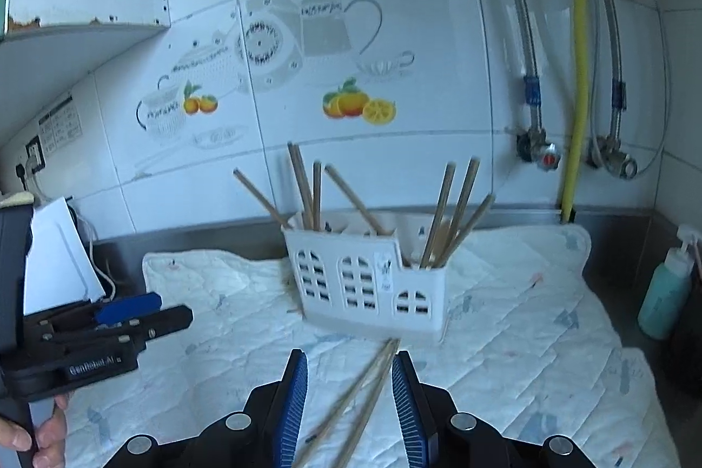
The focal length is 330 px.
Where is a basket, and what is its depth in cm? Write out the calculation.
Pixel: (355, 285)
Opposite edges: (362, 336), (366, 223)
Size in pixels = sqrt((366 - 362)^2 + (336 - 223)^2) = 113 px
True size ≈ 14.1 cm
Depth = focal length * true size / size in pixels = 330 * 14.1 / 113 = 41.2 cm
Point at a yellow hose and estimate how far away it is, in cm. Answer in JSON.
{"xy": [574, 166], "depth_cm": 37.6}
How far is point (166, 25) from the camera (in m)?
0.35
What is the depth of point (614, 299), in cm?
39.6
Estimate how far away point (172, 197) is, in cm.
52.6
